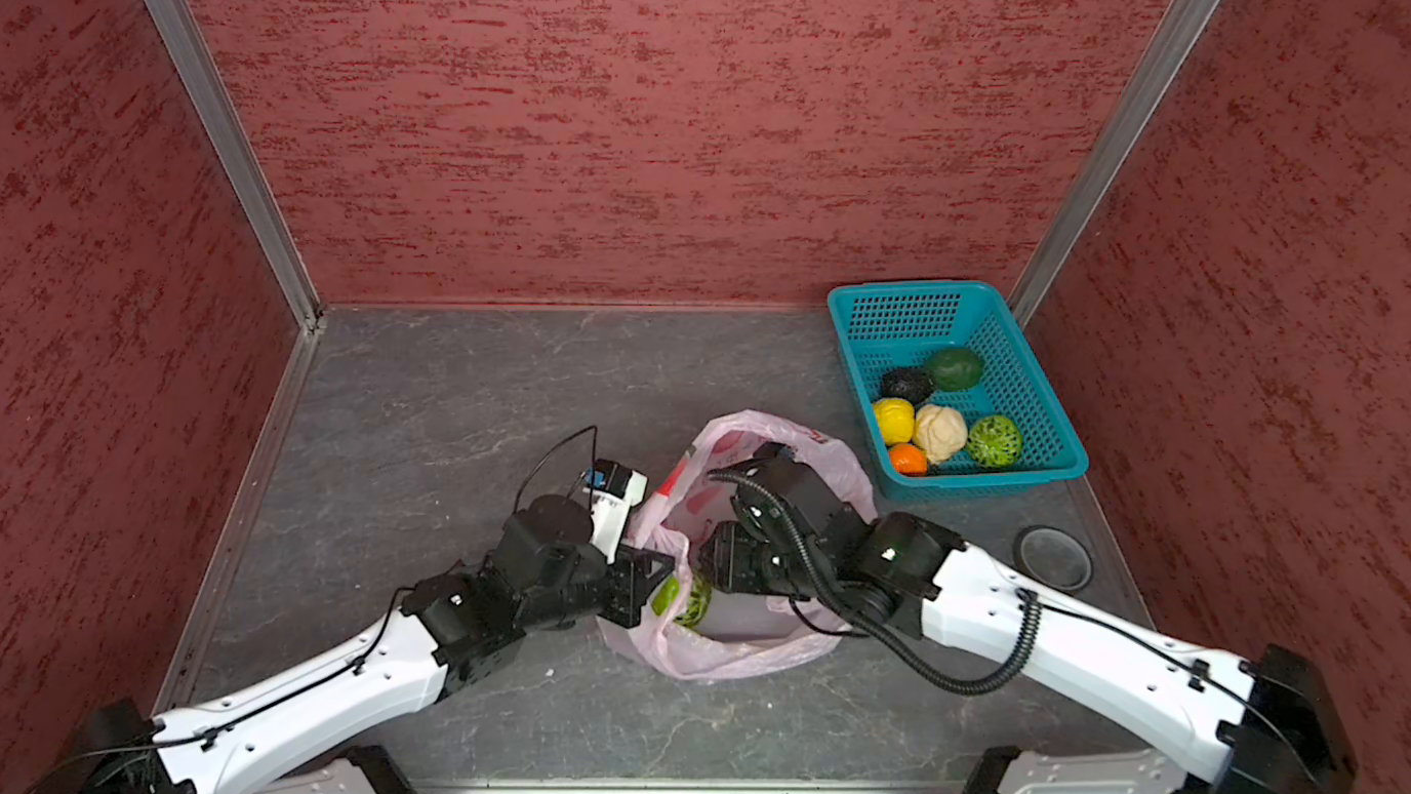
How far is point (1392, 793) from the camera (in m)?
0.656
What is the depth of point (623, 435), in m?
1.098
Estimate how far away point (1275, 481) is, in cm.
78.0
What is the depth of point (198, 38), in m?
0.916
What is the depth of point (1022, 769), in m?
0.644
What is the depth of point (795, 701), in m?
0.844
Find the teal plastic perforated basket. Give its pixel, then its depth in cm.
(951, 388), 111.4 cm
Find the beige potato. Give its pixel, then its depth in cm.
(941, 431), 101.7 cm
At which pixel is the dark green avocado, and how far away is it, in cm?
(955, 367), 109.5 cm
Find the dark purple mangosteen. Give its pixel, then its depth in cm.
(903, 383), 108.3 cm
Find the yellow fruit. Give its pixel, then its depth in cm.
(897, 419), 102.8 cm
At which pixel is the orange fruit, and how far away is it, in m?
(905, 457), 0.992 m
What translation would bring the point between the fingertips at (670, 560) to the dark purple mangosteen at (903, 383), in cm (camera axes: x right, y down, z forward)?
35.7, -18.3, 31.1
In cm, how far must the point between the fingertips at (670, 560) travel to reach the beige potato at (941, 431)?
47.1
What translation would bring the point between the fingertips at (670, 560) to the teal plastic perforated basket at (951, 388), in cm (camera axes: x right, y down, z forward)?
44.0, -17.6, 34.2
